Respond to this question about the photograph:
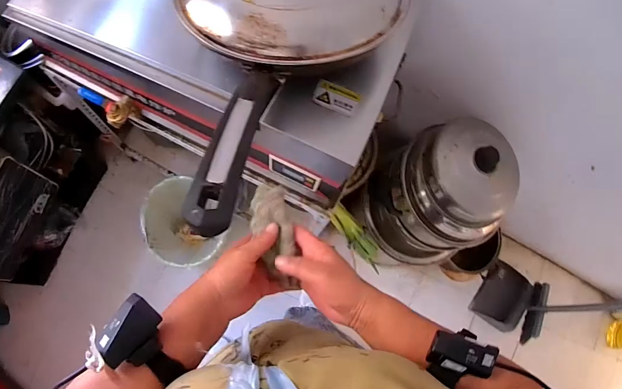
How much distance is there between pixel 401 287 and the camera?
1.314 m

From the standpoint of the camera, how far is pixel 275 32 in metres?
0.351

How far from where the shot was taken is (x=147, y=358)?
0.927 feet

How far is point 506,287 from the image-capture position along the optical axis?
1380 mm

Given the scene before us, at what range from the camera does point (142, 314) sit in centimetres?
28.5

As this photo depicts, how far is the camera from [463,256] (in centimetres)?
131.9

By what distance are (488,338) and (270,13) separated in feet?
4.881

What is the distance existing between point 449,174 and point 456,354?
1.561ft

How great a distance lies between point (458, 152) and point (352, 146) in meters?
0.376

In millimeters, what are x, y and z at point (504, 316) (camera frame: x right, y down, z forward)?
(832, 534, 1335)

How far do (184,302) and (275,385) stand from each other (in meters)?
0.122

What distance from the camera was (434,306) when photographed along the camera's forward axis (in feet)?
4.478

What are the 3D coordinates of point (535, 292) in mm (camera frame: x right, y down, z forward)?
(974, 439, 1318)

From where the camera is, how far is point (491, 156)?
27.22 inches

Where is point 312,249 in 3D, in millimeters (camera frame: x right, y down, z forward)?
(2, 59, 393)

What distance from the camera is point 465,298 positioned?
4.536 feet
